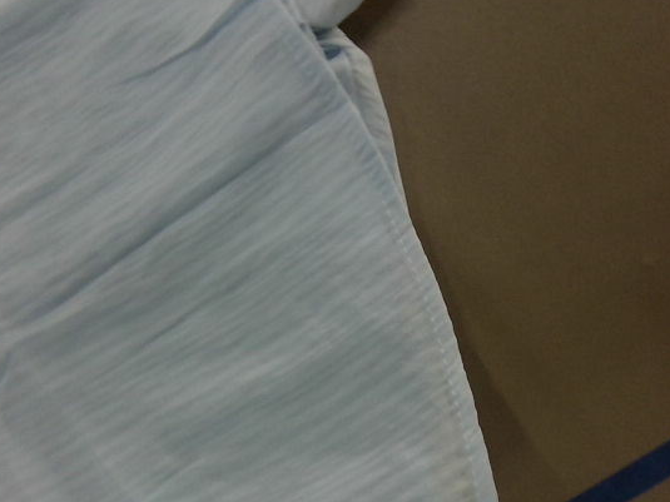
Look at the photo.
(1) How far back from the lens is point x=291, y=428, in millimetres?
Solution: 200
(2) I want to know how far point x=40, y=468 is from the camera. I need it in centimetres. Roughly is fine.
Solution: 21
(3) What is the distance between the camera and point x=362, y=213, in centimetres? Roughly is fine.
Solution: 21
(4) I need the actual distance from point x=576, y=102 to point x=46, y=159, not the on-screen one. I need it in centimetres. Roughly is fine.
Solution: 20
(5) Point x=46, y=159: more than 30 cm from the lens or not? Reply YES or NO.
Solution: NO
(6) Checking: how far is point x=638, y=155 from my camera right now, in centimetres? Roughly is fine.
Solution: 20
